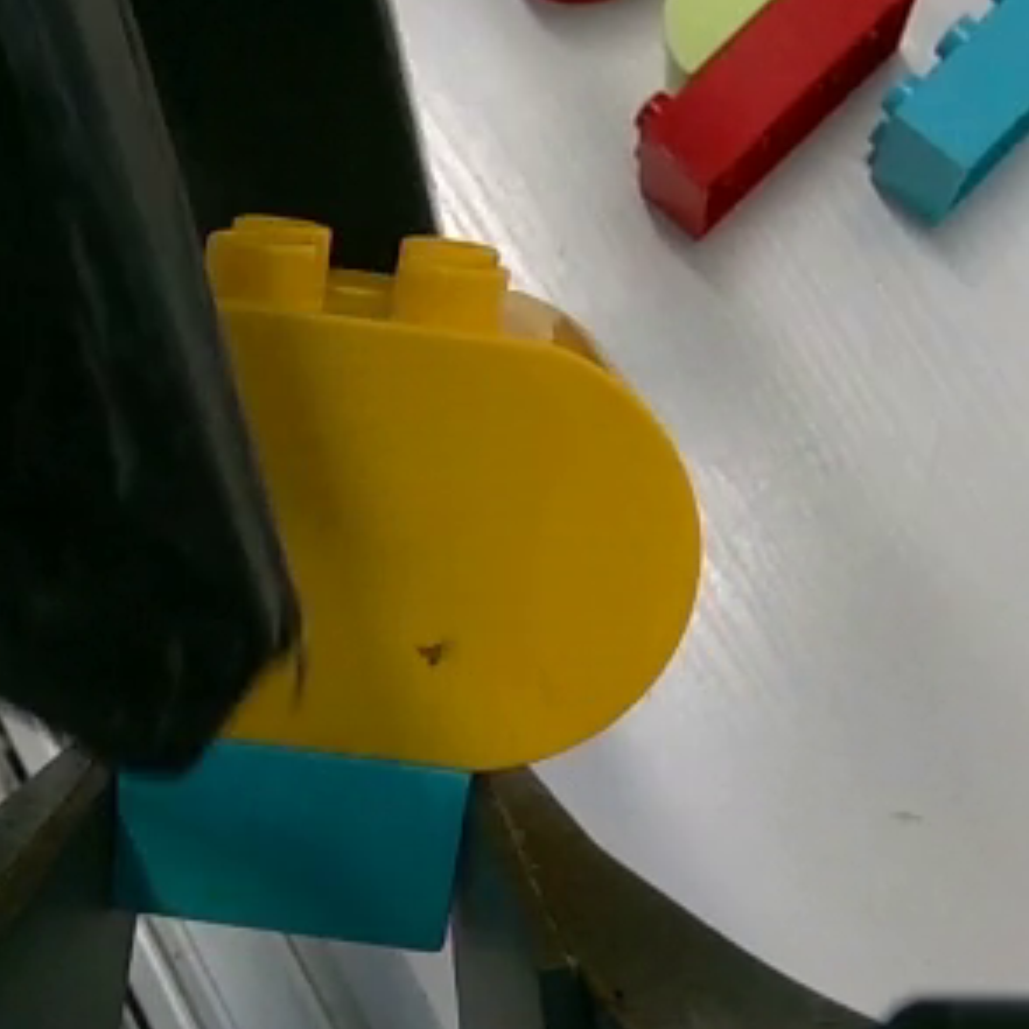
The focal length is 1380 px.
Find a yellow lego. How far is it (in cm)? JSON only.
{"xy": [481, 502], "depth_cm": 11.4}
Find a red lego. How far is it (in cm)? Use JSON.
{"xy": [831, 22], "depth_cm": 28.1}
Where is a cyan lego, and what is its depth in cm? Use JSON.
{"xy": [271, 838], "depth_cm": 12.6}
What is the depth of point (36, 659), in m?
0.08
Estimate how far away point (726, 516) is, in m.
0.30
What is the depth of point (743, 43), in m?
0.28
